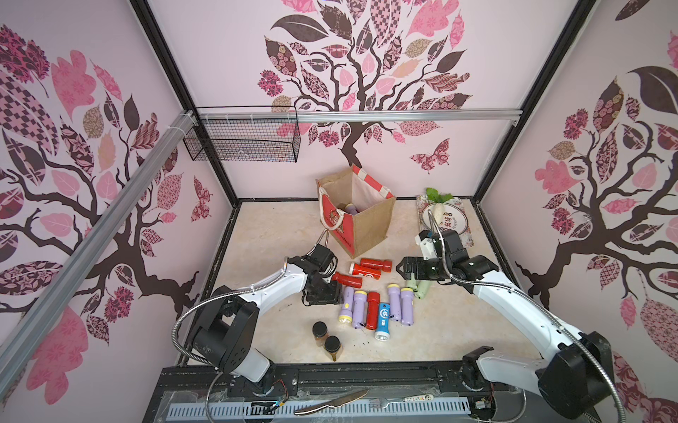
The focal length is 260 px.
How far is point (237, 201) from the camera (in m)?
1.26
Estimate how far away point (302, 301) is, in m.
0.70
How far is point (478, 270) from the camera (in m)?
0.57
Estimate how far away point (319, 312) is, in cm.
89.0
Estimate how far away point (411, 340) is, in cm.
83.2
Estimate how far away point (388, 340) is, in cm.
81.6
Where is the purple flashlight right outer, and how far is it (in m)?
(408, 294), 0.890 m
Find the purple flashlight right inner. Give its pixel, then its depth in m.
(394, 301), 0.877 m
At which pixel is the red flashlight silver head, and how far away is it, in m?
(355, 269), 0.948 m
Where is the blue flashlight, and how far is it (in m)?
(383, 332), 0.806 m
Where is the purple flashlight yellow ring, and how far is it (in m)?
(360, 296), 0.884 m
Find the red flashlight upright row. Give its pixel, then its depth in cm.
(373, 298), 88.6 cm
